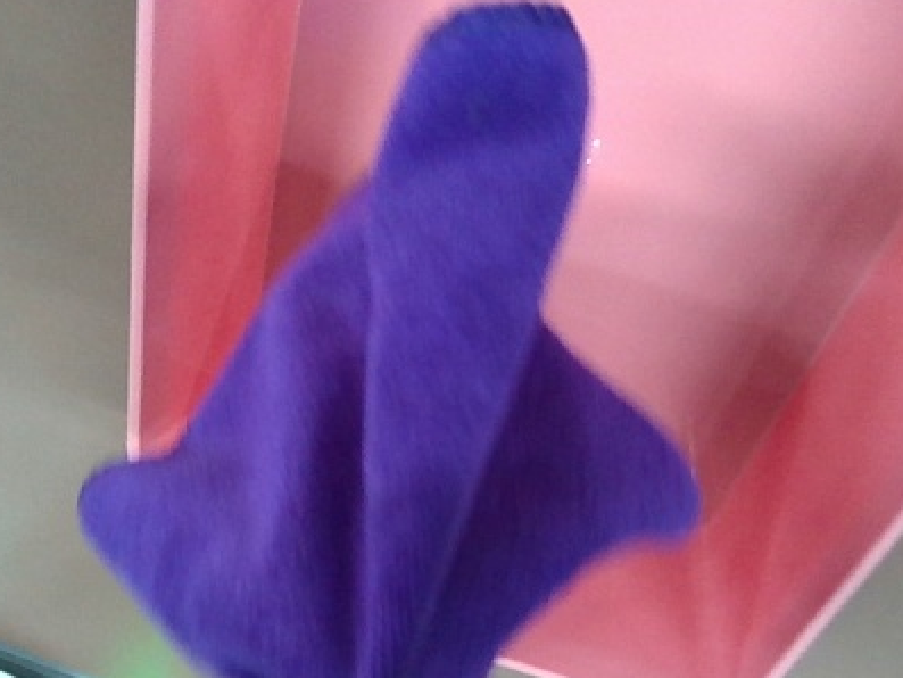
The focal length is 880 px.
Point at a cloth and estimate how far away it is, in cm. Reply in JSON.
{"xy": [399, 465], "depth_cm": 15.4}
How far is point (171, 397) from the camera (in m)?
0.31
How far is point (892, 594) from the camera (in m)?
0.41
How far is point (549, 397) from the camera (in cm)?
18.1
